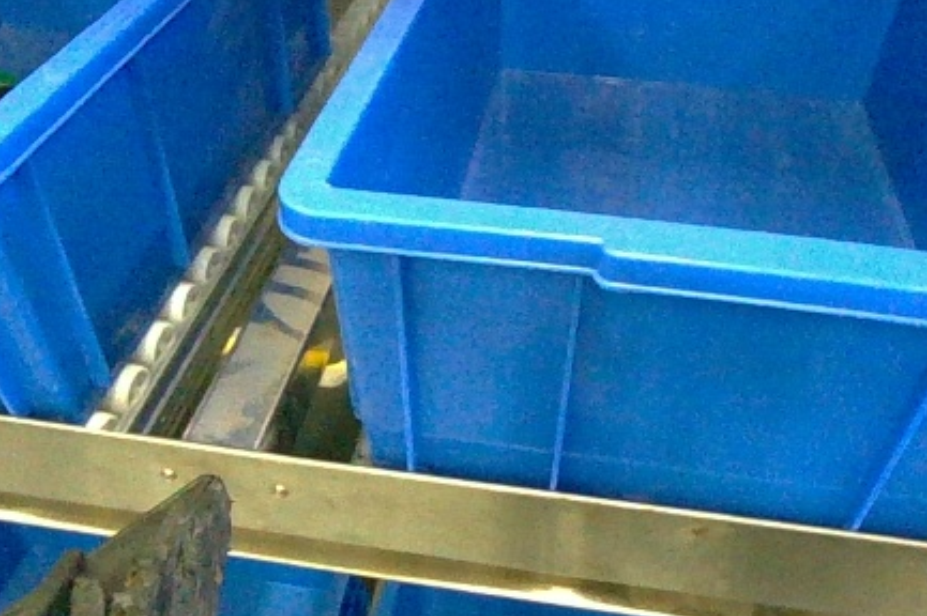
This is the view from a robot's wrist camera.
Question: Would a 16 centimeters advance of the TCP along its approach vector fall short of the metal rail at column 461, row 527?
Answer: Yes

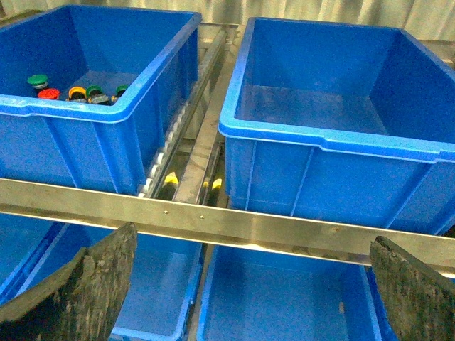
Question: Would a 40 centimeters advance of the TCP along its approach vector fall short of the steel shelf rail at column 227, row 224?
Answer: No

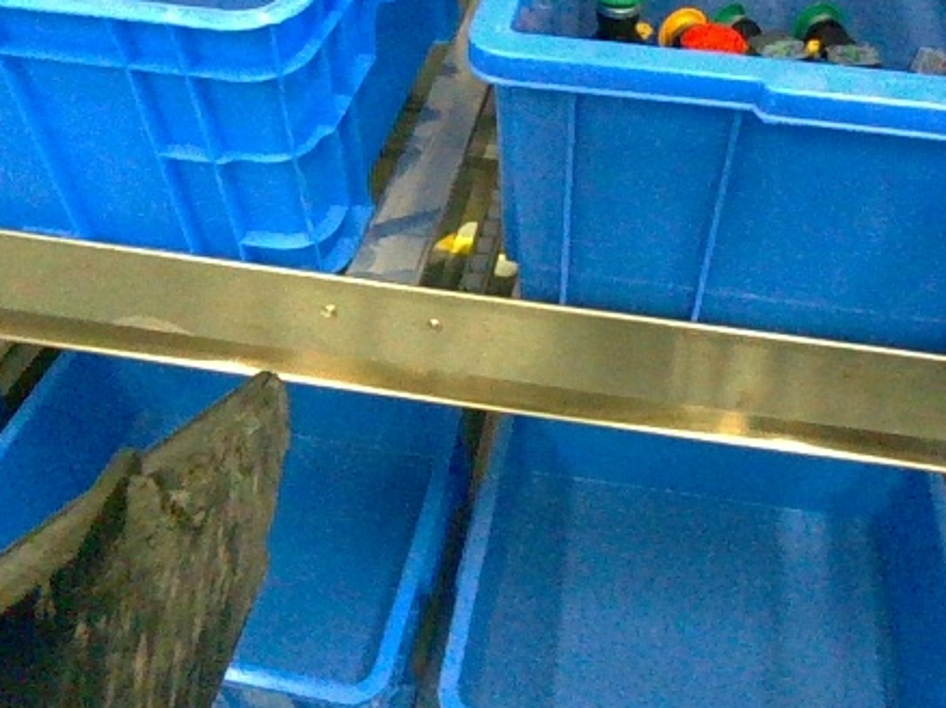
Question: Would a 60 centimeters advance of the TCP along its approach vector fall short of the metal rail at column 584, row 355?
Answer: No

